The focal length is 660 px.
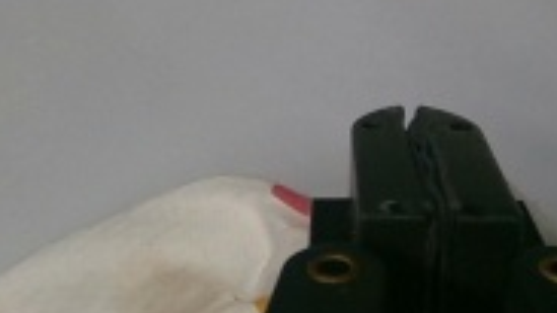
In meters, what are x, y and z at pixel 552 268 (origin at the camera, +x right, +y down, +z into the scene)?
(0.031, 0.013, 0.072)

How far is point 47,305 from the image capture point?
7.35 inches

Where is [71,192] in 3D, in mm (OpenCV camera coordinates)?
(-66, 11, 221)

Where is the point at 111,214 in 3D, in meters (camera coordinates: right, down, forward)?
(-0.051, 0.017, 0.211)

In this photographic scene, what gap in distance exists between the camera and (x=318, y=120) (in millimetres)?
200

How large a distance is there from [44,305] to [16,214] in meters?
0.049

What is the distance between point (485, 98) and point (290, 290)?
0.130 meters

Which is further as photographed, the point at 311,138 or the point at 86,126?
the point at 86,126

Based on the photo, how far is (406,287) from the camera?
81 millimetres

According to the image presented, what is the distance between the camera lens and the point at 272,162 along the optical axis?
0.653 ft

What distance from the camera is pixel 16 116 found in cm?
24.8

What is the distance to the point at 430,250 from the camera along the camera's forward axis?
8.0cm

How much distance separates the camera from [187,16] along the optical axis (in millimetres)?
243

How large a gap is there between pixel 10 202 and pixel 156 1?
0.088m

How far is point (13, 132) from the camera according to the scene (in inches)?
9.64

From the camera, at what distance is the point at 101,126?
0.757 ft

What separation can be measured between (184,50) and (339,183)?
0.271 feet

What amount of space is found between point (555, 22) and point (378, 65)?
54 mm

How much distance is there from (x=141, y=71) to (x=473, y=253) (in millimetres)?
179
